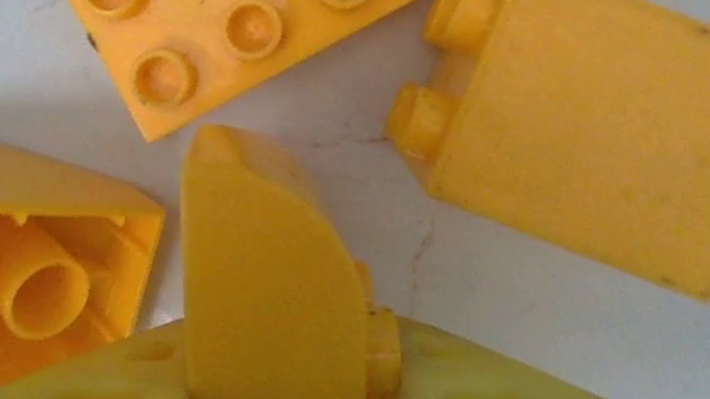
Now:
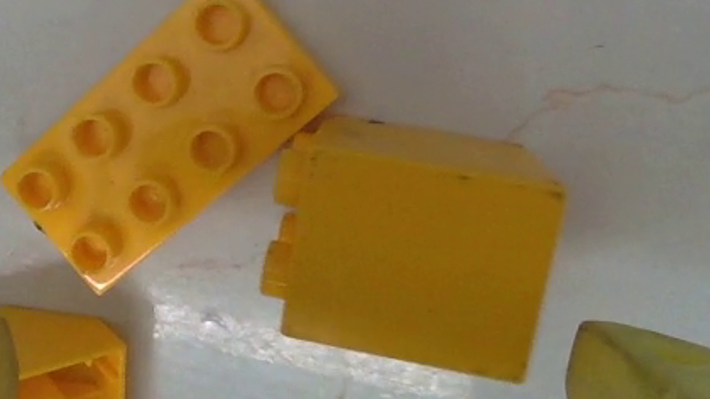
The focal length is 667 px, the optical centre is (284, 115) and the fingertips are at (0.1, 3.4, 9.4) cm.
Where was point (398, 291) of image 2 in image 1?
[591, 160]
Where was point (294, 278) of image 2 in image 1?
[464, 126]
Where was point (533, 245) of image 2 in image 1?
out of view
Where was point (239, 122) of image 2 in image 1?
out of view
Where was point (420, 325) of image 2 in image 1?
[607, 207]
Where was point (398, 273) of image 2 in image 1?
[597, 136]
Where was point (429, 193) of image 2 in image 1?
[662, 41]
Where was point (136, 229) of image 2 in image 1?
[224, 62]
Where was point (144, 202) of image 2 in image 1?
[244, 28]
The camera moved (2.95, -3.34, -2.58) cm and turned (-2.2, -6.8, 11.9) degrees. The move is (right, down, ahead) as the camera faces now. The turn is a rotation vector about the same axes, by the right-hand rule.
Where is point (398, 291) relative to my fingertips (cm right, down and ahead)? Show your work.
In image 1: (591, 160)
Lens distortion: small
Corrected for the turn = (591, 160) rotated by (2.2, 6.8, -11.9) degrees = (693, 60)
Disparity in x = 693 − 398 = 295 px
Pixels from centre = 693 − 284 = 409 px
Depth = (focal length × move right − pixels from centre × move ahead) ÷ disparity = (667 × 2.95 − 409 × (-2.58)) ÷ 295 = (1967.65 − (-1055.22)) ÷ 295 = 3022.87 ÷ 295 = 10.2 cm
Right of the camera = (x − centre x) × depth ÷ focal length = (398 − 284) × 10.2 ÷ 667 = 1.7 cm
Down from the camera = (y − centre y) × depth ÷ focal length = (291 − 115) × 10.2 ÷ 667 = 2.7 cm
Offset = (right, down, depth) − fingertips = (1.7, 2.7, 10.2) − (0.1, 3.4, 9.4) = (1.6, -0.7, 0.8) cm
Between the fingers? maybe
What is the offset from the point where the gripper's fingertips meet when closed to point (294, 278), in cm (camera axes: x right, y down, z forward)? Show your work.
In image 1: (464, 126)
Lens distortion: small
Corrected for the turn = (464, 126) rotated by (2.2, 6.8, -11.9) degrees = (547, 53)
Disparity in x = 547 − 294 = 253 px
Pixels from centre = 547 − 284 = 263 px
Depth = (focal length × move right − pixels from centre × move ahead) ÷ disparity = (667 × 2.95 − 263 × (-2.58)) ÷ 253 = (1967.65 − (-678.54)) ÷ 253 = 2646.19 ÷ 253 = 10.5 cm
Right of the camera = (x − centre x) × depth ÷ focal length = (294 − 284) × 10.5 ÷ 667 = 0.2 cm
Down from the camera = (y − centre y) × depth ÷ focal length = (278 − 115) × 10.5 ÷ 667 = 2.6 cm
Offset = (right, down, depth) − fingertips = (0.2, 2.6, 10.5) − (0.1, 3.4, 9.4) = (0.1, -0.8, 1.1) cm
Between the fingers? maybe
